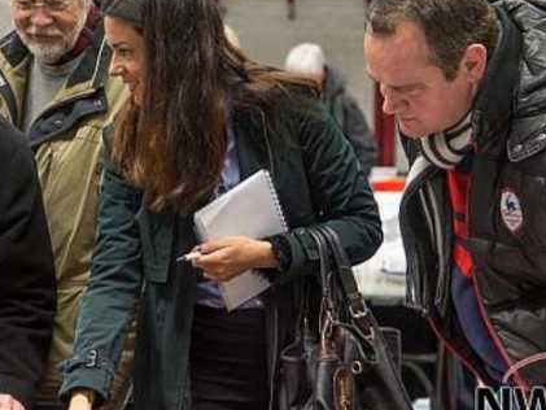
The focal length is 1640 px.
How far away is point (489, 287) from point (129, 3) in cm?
84

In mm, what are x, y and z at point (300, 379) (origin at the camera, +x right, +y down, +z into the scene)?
(50, 319, 3011)

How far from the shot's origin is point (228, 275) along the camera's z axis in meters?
3.01

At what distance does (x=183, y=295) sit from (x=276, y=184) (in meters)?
0.27

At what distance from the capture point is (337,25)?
11314 mm

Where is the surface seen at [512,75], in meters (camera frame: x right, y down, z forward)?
(0.39, -0.21, 2.72)

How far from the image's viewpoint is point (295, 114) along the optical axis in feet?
10.2

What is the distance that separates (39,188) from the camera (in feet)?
10.4

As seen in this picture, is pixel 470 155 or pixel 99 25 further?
pixel 99 25

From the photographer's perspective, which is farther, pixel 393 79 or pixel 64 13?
pixel 64 13

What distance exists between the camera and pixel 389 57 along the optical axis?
2707 millimetres

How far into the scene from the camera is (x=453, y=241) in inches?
116

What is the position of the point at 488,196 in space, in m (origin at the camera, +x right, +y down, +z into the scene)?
(0.36, -0.01, 2.78)

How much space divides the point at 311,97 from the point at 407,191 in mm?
315

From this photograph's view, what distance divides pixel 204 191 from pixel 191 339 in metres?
0.29

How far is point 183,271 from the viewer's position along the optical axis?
311 centimetres

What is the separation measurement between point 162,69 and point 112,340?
1.68 ft

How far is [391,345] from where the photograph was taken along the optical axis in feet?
10.5

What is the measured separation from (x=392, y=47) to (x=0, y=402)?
95 centimetres

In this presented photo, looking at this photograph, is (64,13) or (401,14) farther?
(64,13)

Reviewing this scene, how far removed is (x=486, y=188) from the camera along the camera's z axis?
277cm
